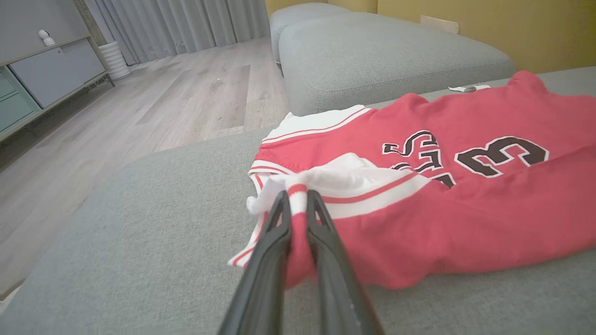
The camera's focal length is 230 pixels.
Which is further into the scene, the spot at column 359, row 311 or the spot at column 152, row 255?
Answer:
Probably the spot at column 152, row 255.
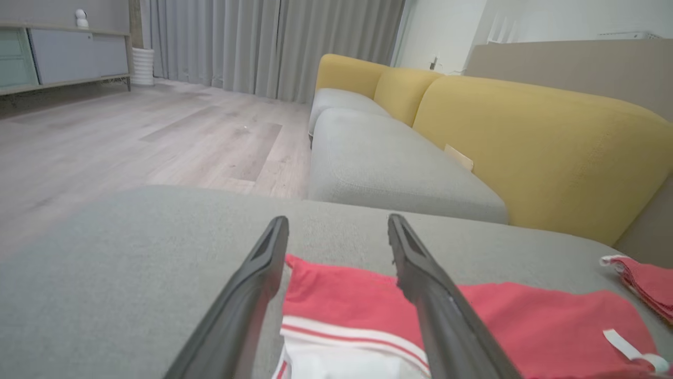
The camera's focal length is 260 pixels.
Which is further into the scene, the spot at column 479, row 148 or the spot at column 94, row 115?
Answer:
Probably the spot at column 94, row 115.
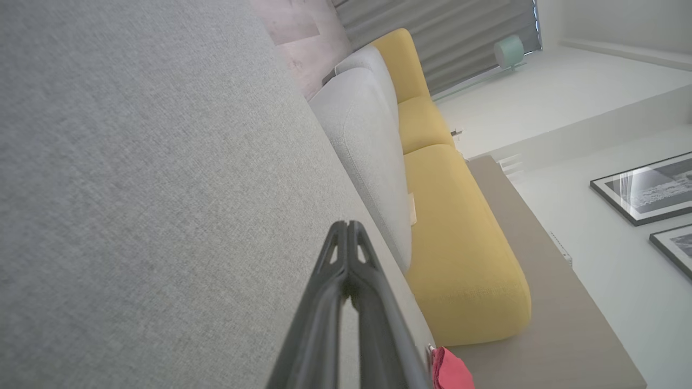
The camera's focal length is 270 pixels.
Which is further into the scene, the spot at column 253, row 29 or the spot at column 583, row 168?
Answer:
Probably the spot at column 583, row 168.
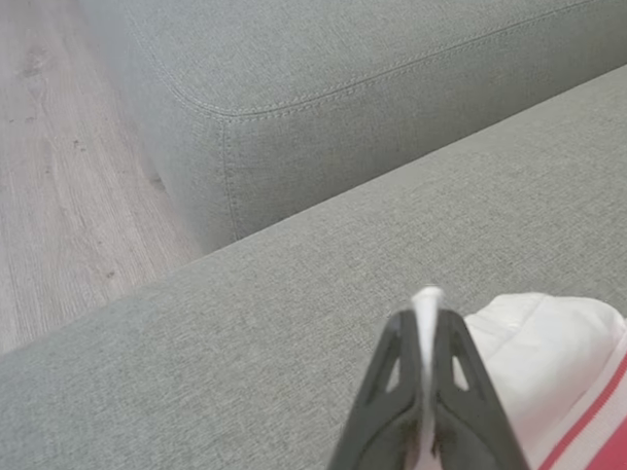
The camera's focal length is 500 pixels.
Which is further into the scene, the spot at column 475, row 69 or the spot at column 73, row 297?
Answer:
Probably the spot at column 73, row 297.
